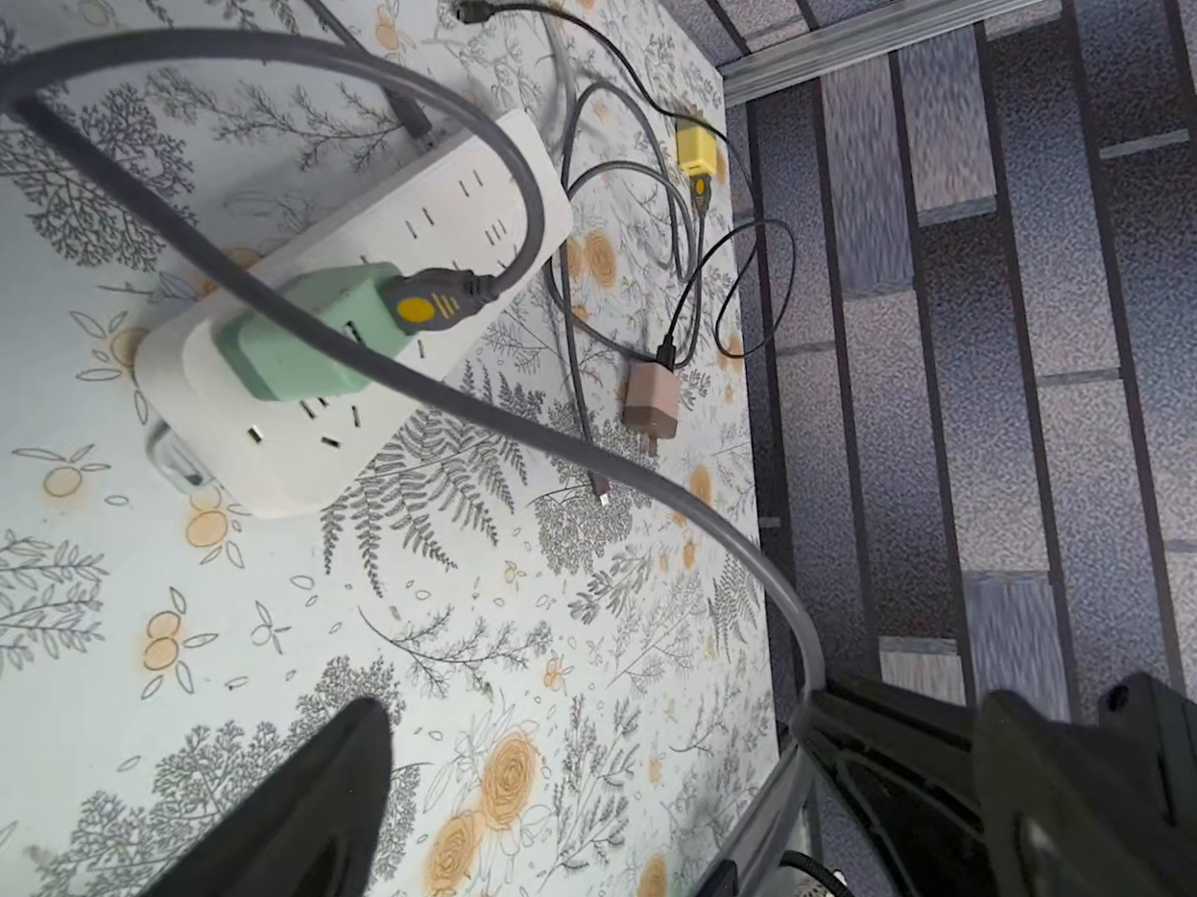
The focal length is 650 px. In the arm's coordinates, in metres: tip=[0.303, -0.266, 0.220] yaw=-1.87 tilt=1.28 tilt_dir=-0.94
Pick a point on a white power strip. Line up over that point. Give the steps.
White power strip: at (444, 212)
Spot straight below the gripper: (30, 691)
Error right in the picture: about 0.079 m
Error up in the picture: about 0.182 m
Picture right, in the arm's axes = (cos(yaw), sin(yaw)) = (cos(-1.87), sin(-1.87)) = (-0.295, -0.956)
Picture up, in the arm's axes = (-sin(yaw), cos(yaw)) = (0.956, -0.295)
Move = error right * picture right + error up * picture up = 0.079 * (-0.295, -0.956) + 0.182 * (0.956, -0.295) = (0.151, -0.129) m
Goal = tip + move = (0.303, -0.266) + (0.151, -0.129) = (0.454, -0.395) m
Distance to move = sqrt(0.151^2 + (-0.129)^2) = 0.199 m
Lined up to begin with (within 0.02 m)? 0.199 >= 0.02, so no
